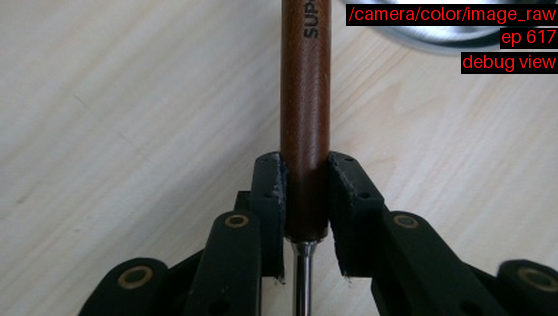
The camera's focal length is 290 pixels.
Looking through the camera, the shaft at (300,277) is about 9.1 cm away.
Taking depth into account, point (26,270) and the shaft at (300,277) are 11.5 cm apart.
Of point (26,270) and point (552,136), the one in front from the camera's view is point (26,270).
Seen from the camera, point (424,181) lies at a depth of 13.8 cm.
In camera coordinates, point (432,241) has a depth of 6.4 cm.
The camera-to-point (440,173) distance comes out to 13.9 cm.
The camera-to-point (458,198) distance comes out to 13.8 cm.
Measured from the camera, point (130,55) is 13.2 cm away.
